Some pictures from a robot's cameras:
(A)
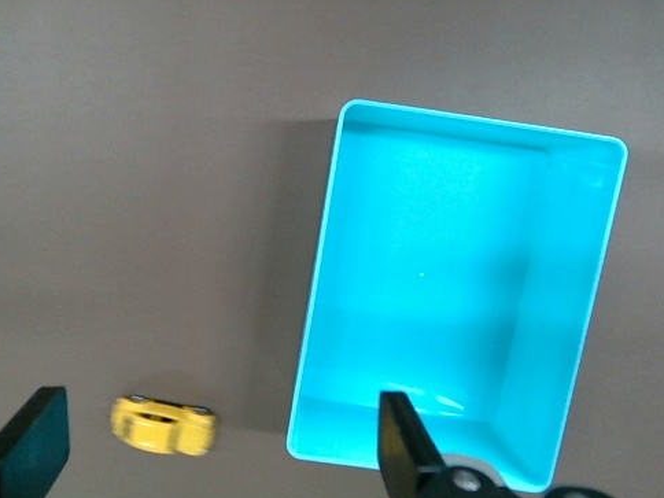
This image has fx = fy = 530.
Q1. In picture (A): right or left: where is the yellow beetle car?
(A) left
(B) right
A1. (A)

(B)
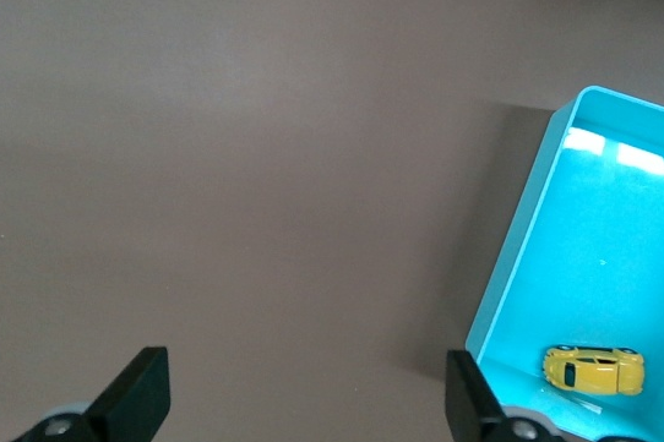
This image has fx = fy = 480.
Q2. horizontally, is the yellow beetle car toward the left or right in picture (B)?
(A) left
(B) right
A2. (B)

